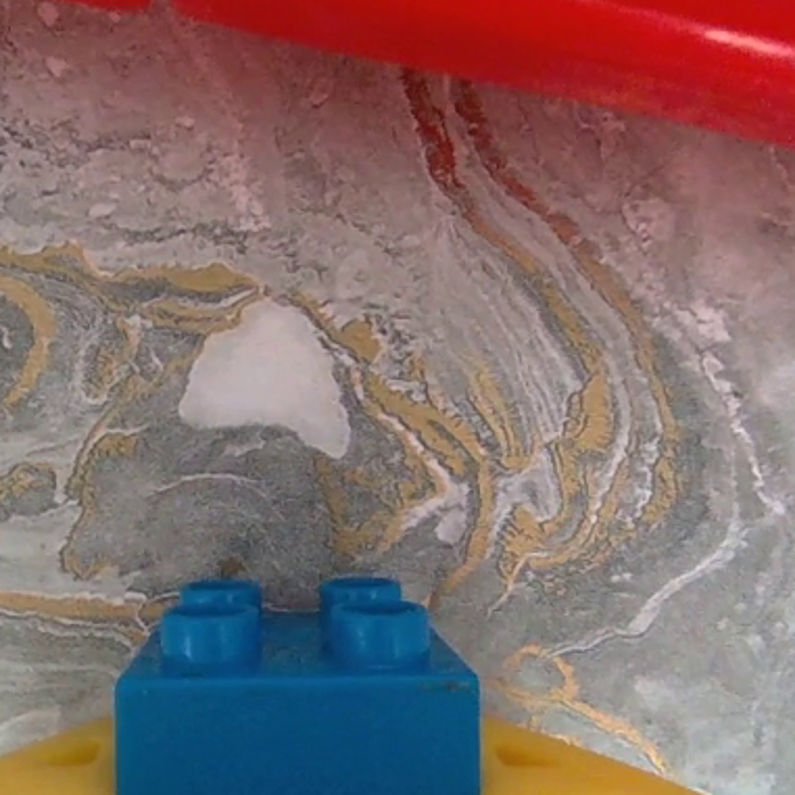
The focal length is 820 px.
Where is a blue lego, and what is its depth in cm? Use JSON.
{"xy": [297, 791], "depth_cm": 7.0}
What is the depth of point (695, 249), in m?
0.11
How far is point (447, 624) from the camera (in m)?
0.10
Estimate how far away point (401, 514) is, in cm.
10.3
